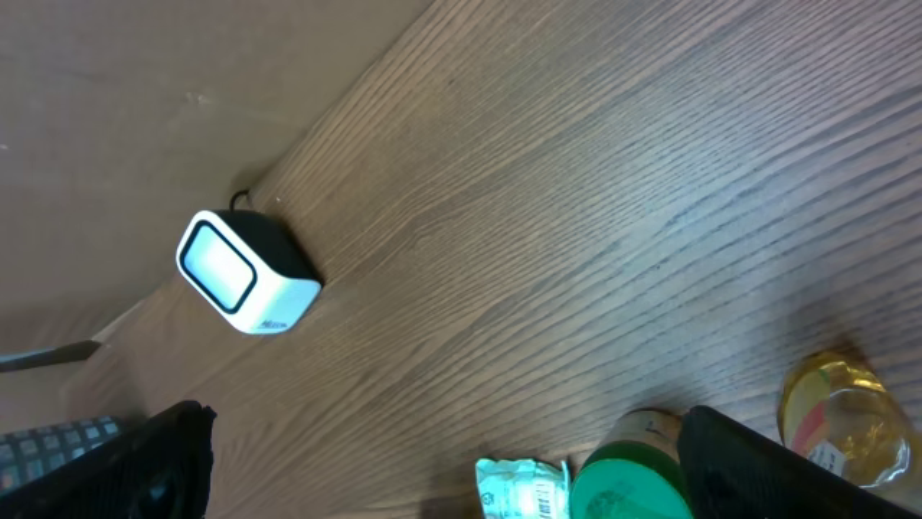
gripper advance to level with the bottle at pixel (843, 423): 0.083 m.
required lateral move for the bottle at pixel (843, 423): Right.
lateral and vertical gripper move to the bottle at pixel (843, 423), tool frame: Right 0.168 m, down 0.078 m.
